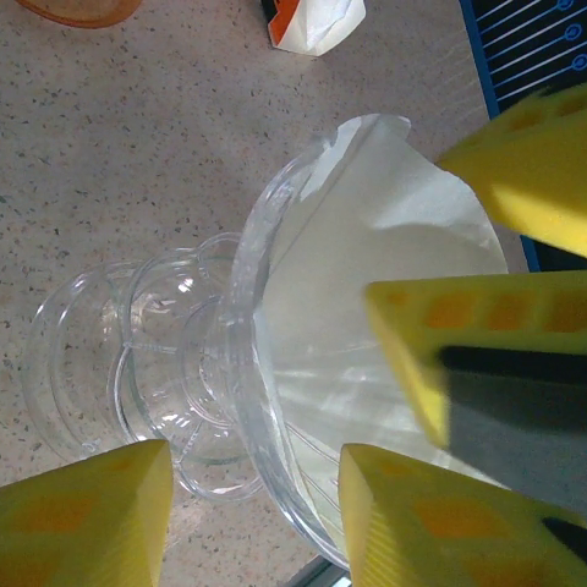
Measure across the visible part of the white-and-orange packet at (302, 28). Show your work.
Actual size ≈ 6.9 cm
Endpoints: (268, 28), (356, 28)
Size in pixels = 356 - 268 = 88 px
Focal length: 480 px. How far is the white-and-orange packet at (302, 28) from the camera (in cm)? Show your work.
Distance from the camera = focal length × actual size / size in pixels = 480 × 6.9 / 88 = 37.6 cm
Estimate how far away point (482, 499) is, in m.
0.067
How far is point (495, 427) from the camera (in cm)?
9.2
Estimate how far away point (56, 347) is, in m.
0.234
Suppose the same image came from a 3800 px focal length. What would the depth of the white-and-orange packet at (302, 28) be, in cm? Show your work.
Distance from the camera = focal length × actual size / size in pixels = 3800 × 6.9 / 88 = 298.0 cm
